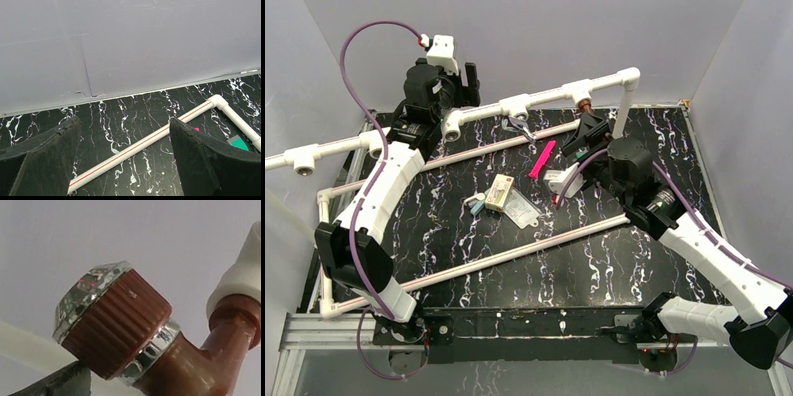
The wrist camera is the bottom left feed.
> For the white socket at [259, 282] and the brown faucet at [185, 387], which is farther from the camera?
The white socket is the farther one.
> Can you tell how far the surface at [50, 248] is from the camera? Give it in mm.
Close to 643 millimetres.
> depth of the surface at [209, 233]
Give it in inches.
I'd estimate 22.4 inches.
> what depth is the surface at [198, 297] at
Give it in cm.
Approximately 60.4 centimetres.
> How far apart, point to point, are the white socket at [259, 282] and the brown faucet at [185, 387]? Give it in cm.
Close to 7.8 centimetres.
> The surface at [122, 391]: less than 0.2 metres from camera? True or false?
False
